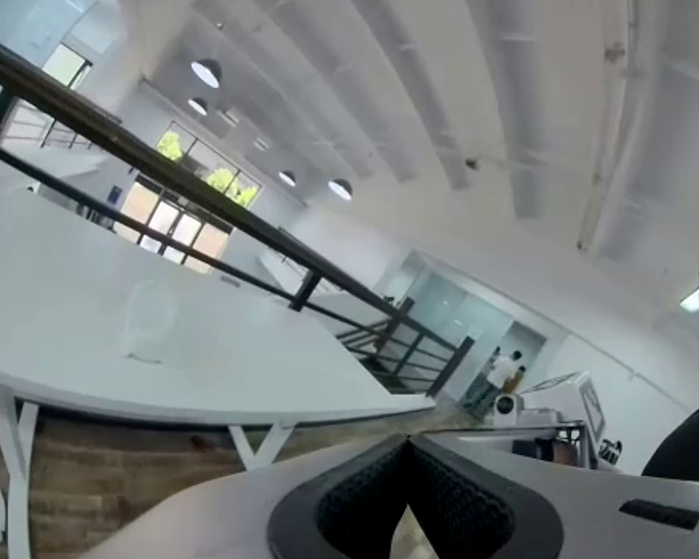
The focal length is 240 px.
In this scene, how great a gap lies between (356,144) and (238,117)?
364.5 centimetres

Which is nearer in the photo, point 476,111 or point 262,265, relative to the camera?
point 476,111

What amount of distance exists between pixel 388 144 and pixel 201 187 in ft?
18.77

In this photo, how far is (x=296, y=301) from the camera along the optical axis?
1408 millimetres

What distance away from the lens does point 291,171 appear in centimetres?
794.7

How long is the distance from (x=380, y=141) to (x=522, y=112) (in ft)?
11.50

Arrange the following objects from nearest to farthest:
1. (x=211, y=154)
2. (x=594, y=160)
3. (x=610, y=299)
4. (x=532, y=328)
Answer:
(x=594, y=160)
(x=610, y=299)
(x=532, y=328)
(x=211, y=154)

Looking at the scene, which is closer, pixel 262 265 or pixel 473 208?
pixel 473 208

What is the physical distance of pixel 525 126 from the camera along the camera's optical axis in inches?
106.31

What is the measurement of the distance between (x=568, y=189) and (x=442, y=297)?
439.1cm

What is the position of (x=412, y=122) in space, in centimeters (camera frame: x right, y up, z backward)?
(113.4, 322.7, -444.3)

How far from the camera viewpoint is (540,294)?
137.70 inches

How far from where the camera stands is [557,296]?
327.8 centimetres

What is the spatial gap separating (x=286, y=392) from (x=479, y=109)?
4.48 metres

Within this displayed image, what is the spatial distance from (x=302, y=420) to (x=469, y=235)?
17.495 feet

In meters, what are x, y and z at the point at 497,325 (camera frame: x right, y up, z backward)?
(3.879, -1.135, -5.506)

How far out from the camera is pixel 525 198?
387.1 cm

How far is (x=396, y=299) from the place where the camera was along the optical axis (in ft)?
22.73

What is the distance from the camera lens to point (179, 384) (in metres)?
0.38

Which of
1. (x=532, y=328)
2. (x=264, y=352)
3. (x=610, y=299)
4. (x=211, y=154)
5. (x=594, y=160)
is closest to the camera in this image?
(x=264, y=352)

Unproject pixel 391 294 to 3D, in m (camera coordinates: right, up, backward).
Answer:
(1.199, -0.423, -6.821)

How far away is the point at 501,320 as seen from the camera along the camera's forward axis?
5481 millimetres

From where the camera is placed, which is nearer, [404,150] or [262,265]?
[404,150]
